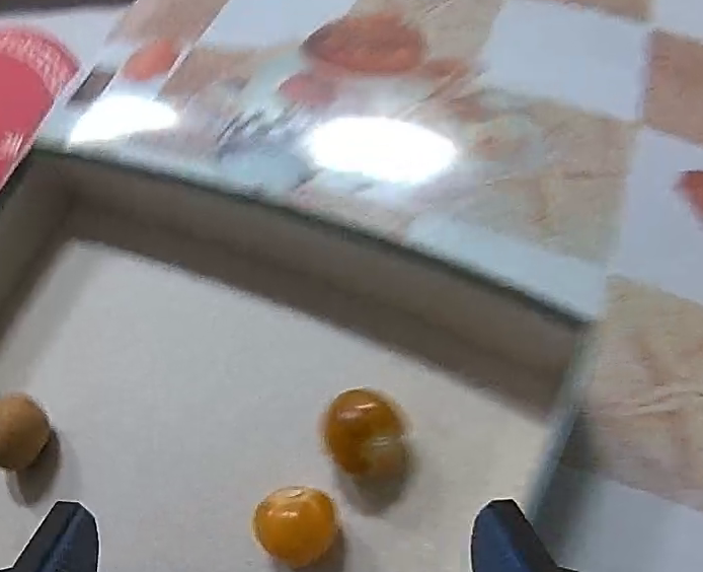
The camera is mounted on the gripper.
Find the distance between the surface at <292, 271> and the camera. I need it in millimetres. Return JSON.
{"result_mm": 206}
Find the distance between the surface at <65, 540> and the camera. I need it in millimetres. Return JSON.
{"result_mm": 91}
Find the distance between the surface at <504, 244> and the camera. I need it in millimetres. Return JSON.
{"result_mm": 200}
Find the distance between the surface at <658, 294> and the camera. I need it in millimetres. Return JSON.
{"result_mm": 183}
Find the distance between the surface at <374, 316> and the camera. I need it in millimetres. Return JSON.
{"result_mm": 194}
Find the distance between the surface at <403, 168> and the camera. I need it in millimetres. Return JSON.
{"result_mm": 221}
